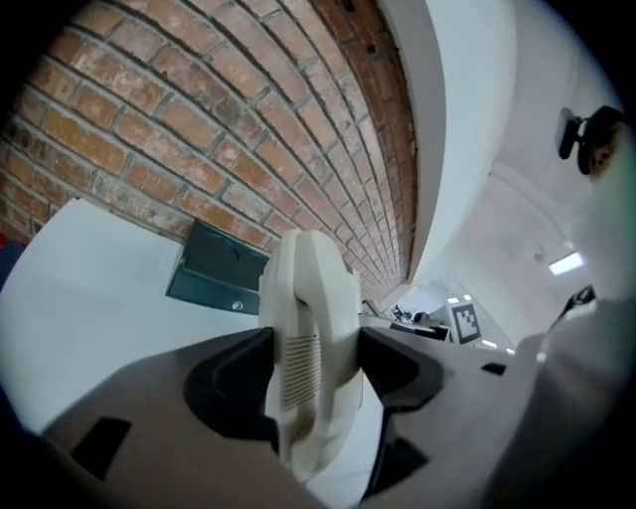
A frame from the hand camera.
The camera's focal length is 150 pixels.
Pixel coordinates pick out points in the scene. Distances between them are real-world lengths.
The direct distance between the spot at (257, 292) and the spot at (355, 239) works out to 49.5 centimeters.
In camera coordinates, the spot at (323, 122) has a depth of 26.8 centimeters.
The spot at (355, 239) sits 65.6 centimeters from the camera.
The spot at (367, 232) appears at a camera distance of 67.1 centimeters.
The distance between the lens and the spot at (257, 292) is 27.5 centimeters.
